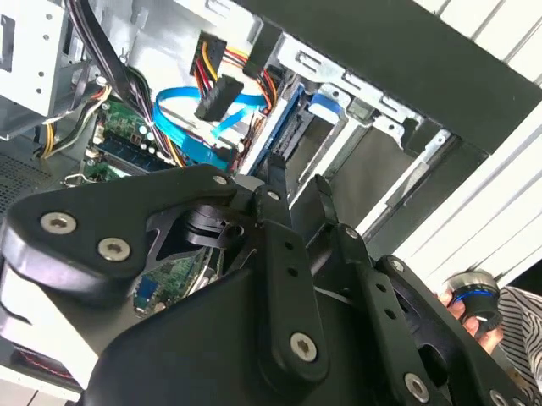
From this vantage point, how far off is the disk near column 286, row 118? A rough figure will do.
20cm
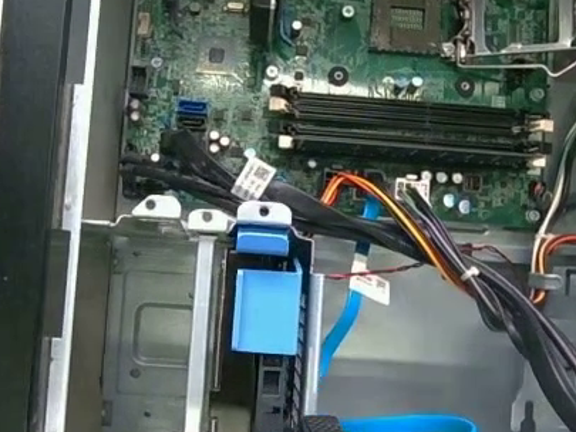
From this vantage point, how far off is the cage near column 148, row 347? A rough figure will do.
32cm
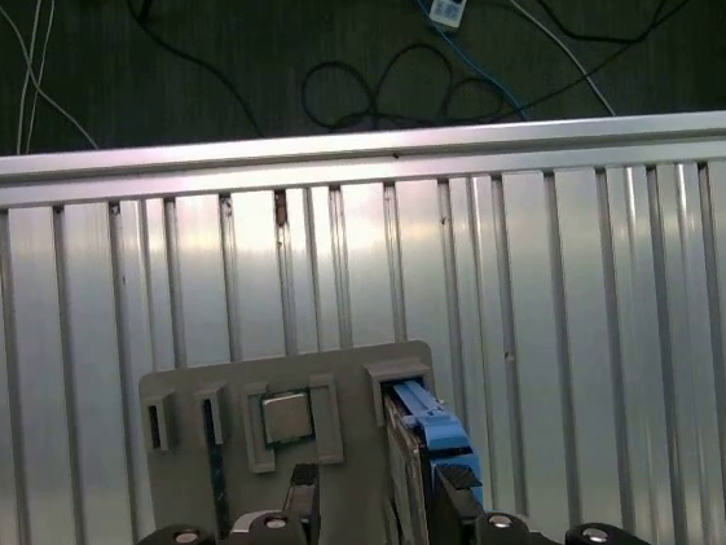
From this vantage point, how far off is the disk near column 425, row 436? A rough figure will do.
22cm
